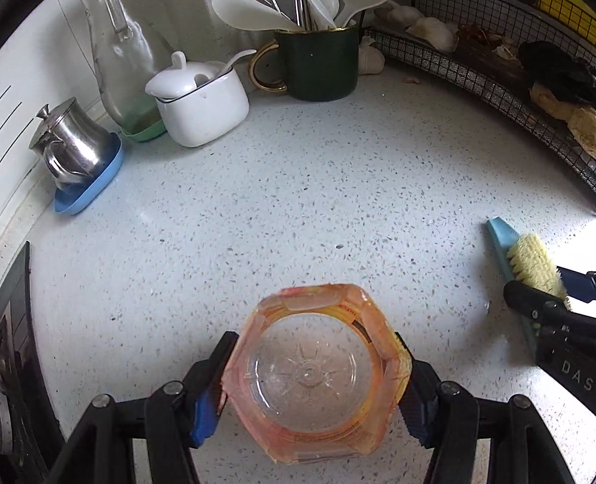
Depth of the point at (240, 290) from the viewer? The depth is 16 cm.
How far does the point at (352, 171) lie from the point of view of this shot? 19 cm from the camera.
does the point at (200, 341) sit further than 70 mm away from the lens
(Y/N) Y
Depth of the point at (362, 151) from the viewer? Somewhere near 20 cm.
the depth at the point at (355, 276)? Depth: 15 cm.
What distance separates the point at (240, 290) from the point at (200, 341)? About 4 cm, straight-line.
